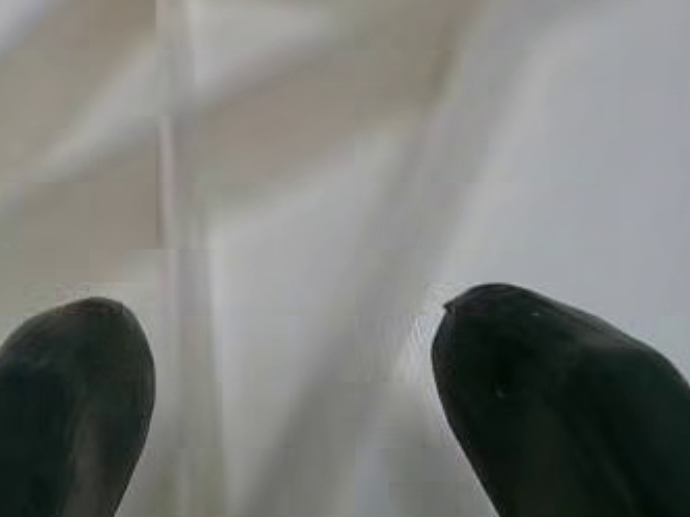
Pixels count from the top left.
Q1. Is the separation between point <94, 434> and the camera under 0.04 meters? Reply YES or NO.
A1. NO

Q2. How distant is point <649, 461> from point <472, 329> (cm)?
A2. Around 3.1 centimeters, point to point.

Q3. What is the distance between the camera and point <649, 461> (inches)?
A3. 2.6 inches from the camera.

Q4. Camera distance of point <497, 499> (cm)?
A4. I'd estimate 9.4 centimeters.

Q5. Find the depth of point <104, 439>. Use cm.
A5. I'd say 8.0 centimeters.

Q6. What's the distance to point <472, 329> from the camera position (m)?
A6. Its depth is about 0.095 meters.

